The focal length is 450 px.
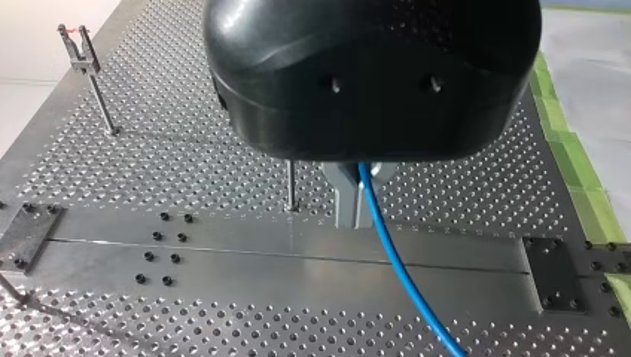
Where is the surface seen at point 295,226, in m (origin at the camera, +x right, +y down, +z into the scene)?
(-0.032, 0.044, 0.573)

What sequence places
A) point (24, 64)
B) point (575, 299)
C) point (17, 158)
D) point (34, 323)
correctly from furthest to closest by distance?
point (24, 64) → point (17, 158) → point (575, 299) → point (34, 323)

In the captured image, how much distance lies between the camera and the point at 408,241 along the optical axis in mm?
562

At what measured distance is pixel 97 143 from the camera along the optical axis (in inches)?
26.00

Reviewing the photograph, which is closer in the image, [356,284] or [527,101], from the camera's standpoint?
[356,284]

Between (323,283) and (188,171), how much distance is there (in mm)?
256

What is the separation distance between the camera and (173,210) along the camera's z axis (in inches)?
22.94

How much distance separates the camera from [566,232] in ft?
1.90

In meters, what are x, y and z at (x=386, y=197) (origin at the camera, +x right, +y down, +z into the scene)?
(0.089, 0.006, 0.613)

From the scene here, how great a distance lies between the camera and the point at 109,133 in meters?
0.68

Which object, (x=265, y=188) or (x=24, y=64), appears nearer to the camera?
(x=265, y=188)

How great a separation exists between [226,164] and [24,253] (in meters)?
0.27

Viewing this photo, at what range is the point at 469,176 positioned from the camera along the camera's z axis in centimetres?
64.2

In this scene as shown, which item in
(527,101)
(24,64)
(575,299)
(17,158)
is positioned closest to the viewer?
(575,299)

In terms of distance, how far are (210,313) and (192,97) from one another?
15.43 inches

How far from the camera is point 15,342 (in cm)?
45.9

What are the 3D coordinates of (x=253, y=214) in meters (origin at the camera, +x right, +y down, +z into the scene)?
(-0.087, 0.029, 0.584)

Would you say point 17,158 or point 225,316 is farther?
point 17,158

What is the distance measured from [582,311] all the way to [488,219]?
148mm

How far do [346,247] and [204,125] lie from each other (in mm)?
305

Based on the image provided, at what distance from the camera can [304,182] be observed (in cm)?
62.7

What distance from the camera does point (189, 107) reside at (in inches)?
28.48

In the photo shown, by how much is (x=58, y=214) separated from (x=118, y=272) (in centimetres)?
12.7
